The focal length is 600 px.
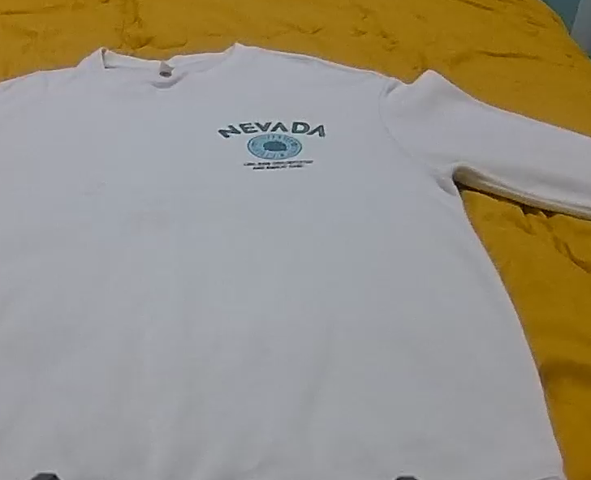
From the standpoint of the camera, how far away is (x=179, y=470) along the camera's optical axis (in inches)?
10.27

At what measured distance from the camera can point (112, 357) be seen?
1.046 feet

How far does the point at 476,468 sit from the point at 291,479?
0.092 meters

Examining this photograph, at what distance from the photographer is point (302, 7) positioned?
867mm

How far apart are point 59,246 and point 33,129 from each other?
0.680ft

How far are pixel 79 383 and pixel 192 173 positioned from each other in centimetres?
23.7

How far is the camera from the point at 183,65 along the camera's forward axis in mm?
671

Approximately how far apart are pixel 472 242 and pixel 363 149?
161 mm

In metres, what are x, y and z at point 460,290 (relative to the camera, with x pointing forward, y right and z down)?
(0.381, 0.107, 0.030)

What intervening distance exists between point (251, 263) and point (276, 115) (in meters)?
0.236

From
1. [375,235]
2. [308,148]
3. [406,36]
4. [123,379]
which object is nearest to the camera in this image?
[123,379]

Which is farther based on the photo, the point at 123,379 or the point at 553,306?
the point at 553,306

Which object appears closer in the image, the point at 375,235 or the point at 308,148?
the point at 375,235

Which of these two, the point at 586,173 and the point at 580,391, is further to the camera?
the point at 586,173

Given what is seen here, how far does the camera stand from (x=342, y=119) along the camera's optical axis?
1.938 ft

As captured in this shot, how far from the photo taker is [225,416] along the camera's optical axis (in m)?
0.291

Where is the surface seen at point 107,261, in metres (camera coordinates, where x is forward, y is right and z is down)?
(0.392, -0.125, 0.013)

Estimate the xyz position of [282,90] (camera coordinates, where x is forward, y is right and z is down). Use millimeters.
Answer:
(633, -12, -160)

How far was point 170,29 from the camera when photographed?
0.774 meters

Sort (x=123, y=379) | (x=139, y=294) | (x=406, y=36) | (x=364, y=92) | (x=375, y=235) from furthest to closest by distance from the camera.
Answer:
(x=406, y=36) > (x=364, y=92) > (x=375, y=235) > (x=139, y=294) > (x=123, y=379)

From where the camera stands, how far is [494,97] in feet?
2.217

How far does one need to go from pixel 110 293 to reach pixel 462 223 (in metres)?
0.266

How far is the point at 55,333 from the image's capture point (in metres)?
0.329
